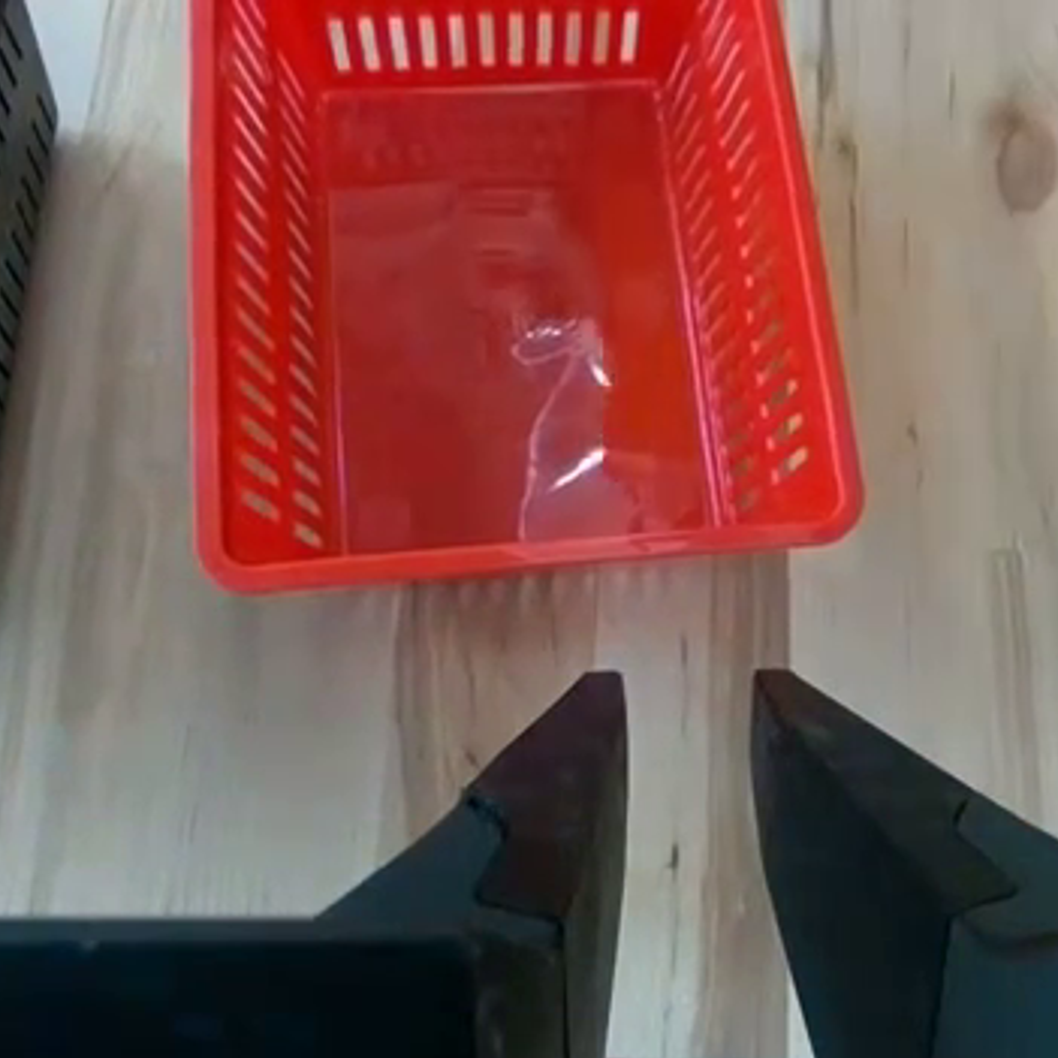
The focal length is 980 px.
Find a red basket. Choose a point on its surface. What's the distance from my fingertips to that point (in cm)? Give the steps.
Where the fingertips would meet: pixel (701, 725), depth ≈ 11.0 cm
Red basket: pixel (519, 375), depth ≈ 23.1 cm
Ahead = object depth − fingertip depth = 23.1 − 11.0 = 12.1 cm
Right of the fingertips ≈ -3.2 cm
Down from the fingertips ≈ -6.1 cm
Distance = √(ahead² + right² + down²) = √(12.1² + (-3.2)² + (-6.1)²) = 13.9 cm
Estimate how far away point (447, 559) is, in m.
0.166
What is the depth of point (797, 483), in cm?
18.4
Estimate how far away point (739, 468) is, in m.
0.217
